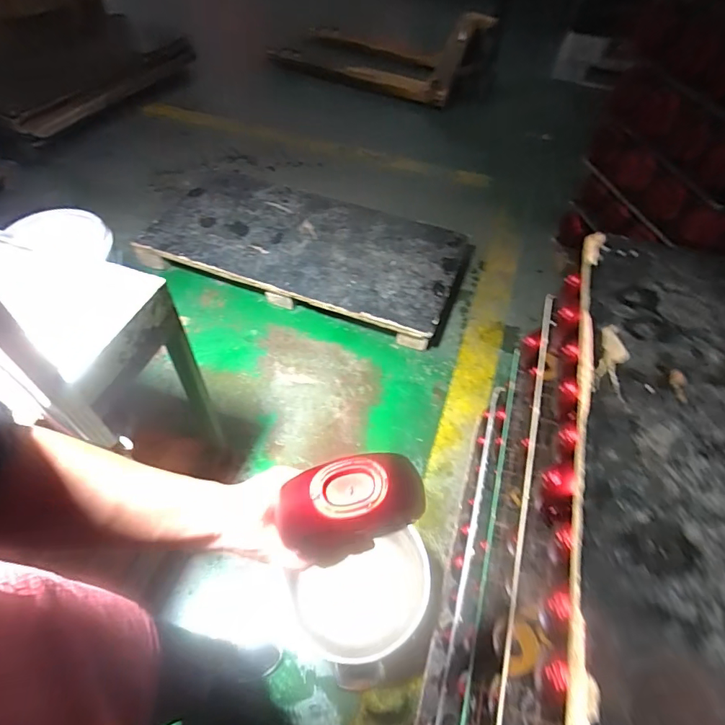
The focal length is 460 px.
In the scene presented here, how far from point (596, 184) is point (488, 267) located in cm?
48.4

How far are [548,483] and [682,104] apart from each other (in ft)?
3.936

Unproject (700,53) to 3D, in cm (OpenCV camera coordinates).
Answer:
(88.3, -80.6, 121.2)

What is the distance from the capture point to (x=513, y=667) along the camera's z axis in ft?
1.898

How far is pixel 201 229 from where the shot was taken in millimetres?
1838

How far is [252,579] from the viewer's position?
1.212 meters

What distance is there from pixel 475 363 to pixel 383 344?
0.331 m

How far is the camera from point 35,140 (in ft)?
7.466

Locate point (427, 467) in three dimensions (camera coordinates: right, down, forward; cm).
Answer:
(19.8, 32.2, 142.4)

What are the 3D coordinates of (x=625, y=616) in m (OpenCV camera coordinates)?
(0.255, 0.246, 0.450)

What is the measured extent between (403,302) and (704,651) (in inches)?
53.16

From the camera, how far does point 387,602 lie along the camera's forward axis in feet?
3.602

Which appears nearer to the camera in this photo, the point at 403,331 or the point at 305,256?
the point at 403,331

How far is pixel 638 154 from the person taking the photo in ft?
4.590

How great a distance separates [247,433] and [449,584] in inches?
30.16

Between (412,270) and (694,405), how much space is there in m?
1.240

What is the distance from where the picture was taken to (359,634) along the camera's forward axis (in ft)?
3.538

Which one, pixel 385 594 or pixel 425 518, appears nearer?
pixel 385 594

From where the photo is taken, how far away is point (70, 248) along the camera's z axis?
1520mm

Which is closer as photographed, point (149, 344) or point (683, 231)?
point (149, 344)

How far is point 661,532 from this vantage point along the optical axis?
0.501 m

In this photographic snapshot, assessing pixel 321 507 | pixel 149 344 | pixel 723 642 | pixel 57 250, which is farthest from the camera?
pixel 57 250

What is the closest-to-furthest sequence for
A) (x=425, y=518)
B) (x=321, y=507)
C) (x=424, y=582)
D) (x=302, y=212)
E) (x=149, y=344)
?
1. (x=321, y=507)
2. (x=149, y=344)
3. (x=424, y=582)
4. (x=425, y=518)
5. (x=302, y=212)
